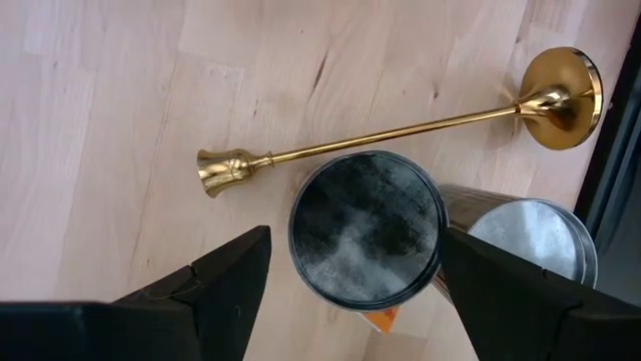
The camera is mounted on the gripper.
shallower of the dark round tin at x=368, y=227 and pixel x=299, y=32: the dark round tin at x=368, y=227
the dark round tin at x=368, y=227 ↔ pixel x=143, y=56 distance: 7.5 inches
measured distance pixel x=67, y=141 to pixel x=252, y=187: 5.1 inches
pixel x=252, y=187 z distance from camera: 9.3 inches
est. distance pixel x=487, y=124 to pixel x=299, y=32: 6.2 inches
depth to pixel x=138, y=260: 9.2 inches
